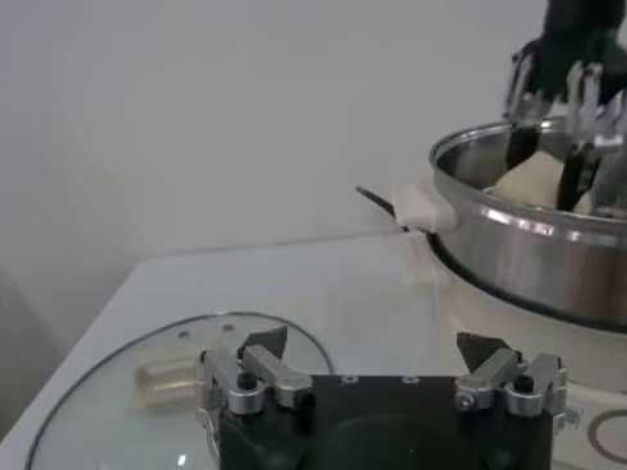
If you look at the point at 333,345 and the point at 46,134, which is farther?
the point at 46,134

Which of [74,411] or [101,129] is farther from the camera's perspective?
[101,129]

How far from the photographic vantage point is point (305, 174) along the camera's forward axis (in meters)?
0.672

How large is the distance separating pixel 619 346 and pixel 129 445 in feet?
1.336

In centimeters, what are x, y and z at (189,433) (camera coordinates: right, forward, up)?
(-11.3, 39.5, -18.3)

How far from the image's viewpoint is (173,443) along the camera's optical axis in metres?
0.388

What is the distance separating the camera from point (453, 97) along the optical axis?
0.619m

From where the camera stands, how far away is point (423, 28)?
57.0cm

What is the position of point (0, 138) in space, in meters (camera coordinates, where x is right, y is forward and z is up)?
(-0.448, 0.642, 0.138)

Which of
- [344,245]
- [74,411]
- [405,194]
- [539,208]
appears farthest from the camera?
[344,245]

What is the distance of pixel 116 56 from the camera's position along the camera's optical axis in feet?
1.964

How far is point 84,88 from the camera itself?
0.615m

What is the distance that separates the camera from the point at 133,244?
719mm

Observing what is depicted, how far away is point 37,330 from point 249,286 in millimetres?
438

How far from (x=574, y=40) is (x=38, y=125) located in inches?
26.65

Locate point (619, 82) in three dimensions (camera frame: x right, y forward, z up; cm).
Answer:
(21.5, 27.4, 10.7)

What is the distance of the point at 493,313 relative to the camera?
30.8 cm

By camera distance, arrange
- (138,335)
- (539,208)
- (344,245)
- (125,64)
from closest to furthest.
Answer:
(539,208), (138,335), (125,64), (344,245)

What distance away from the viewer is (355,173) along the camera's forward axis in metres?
0.671

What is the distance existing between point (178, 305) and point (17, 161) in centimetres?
33.0

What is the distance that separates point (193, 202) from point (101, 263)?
0.641 ft

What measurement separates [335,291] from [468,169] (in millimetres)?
255
